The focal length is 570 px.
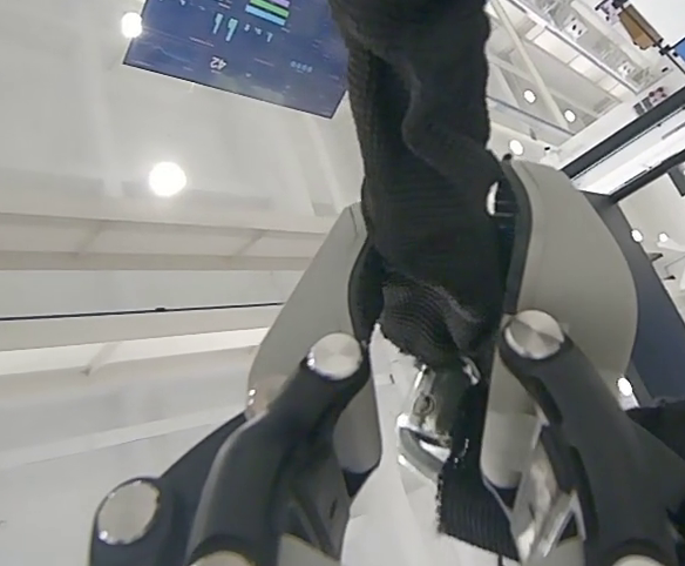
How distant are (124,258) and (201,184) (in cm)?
71.9

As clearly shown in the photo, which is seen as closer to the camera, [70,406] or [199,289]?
[70,406]

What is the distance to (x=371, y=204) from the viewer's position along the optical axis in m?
0.103

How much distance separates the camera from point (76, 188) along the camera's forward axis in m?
3.888

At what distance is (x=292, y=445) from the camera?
0.078m

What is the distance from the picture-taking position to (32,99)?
151.52 inches

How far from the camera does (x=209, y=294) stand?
442.7 centimetres

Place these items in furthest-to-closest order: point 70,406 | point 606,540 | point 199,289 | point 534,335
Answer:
1. point 199,289
2. point 70,406
3. point 534,335
4. point 606,540

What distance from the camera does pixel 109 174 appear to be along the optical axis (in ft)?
13.208

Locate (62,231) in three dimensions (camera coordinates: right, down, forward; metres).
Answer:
(-1.738, -0.323, 3.798)

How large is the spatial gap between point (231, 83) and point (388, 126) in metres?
3.733

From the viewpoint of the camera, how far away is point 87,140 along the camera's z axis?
3.988 metres

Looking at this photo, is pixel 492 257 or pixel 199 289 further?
pixel 199 289

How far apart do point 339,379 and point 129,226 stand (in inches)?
162.89

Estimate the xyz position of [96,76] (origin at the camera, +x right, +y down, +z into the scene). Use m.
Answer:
(-1.735, -1.433, 4.103)

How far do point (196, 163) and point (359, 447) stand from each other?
451.1cm

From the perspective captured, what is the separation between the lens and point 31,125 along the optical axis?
382.0 centimetres

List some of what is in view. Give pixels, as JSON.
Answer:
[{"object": "black fabric-sleeved cable", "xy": [426, 0]}]
